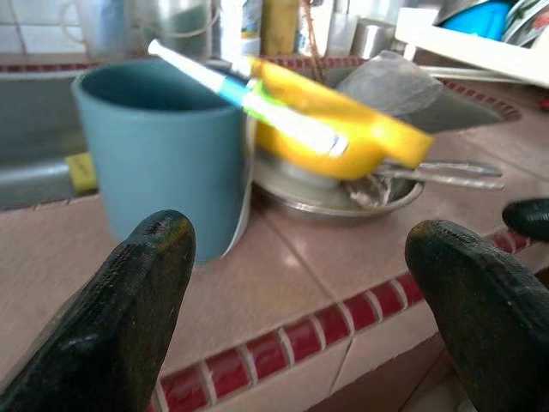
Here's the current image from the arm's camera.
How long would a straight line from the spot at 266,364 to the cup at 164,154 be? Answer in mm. 101 millimeters
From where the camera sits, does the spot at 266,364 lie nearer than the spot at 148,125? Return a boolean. false
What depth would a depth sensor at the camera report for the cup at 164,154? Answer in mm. 132 millimeters
